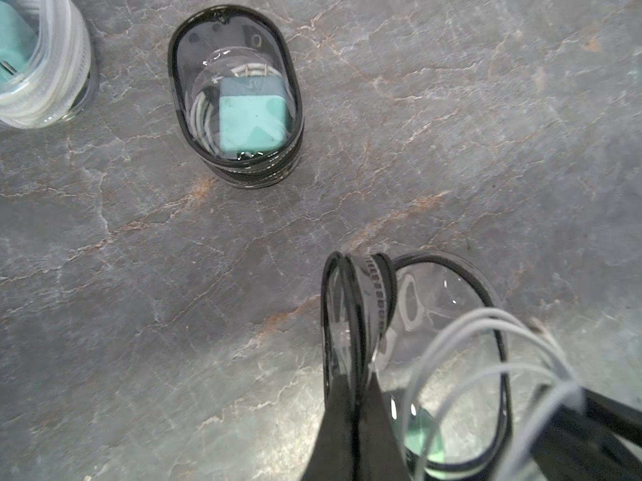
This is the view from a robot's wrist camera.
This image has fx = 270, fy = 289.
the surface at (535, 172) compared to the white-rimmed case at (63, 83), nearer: the white-rimmed case at (63, 83)
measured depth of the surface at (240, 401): 18.3 centimeters
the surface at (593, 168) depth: 22.1 centimeters
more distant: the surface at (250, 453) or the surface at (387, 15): the surface at (387, 15)
